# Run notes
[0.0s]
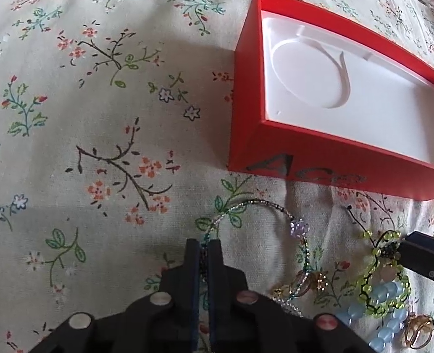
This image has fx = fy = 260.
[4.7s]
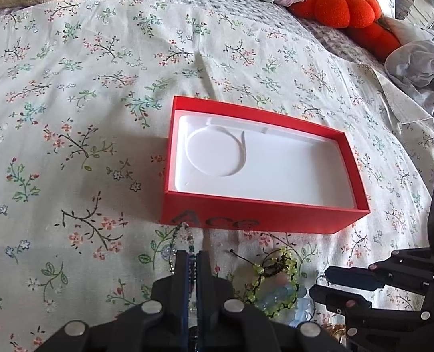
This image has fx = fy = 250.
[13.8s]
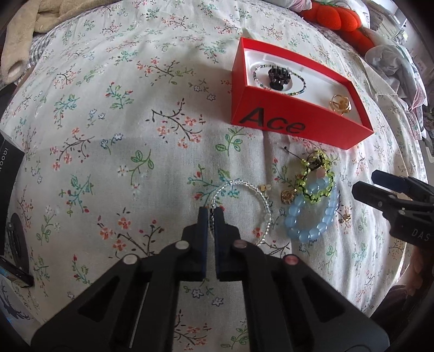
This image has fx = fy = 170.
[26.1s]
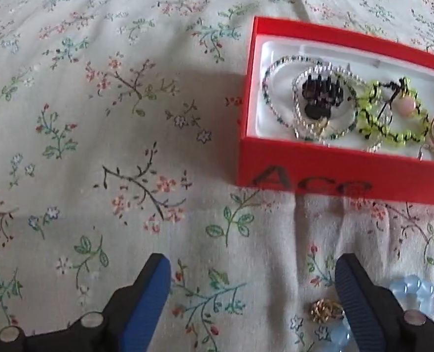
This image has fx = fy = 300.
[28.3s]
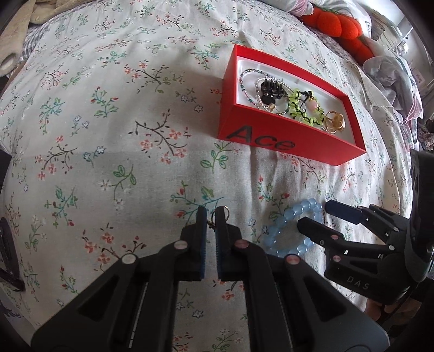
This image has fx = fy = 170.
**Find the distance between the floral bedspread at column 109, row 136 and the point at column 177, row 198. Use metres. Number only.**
0.088

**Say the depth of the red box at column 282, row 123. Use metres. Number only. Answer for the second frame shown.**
0.227

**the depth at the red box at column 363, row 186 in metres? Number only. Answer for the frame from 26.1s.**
0.160

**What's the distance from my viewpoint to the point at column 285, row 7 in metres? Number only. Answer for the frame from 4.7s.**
0.676

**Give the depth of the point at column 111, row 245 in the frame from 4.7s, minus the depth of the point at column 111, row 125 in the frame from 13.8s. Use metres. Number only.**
0.028

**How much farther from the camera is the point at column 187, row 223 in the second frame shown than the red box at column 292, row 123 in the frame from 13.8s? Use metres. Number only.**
0.041

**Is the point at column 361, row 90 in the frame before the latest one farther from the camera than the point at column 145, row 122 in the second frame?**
no

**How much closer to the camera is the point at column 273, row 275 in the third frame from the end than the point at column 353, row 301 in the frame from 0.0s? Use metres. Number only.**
0.069

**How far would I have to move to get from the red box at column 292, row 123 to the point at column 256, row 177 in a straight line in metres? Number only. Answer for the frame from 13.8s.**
0.068

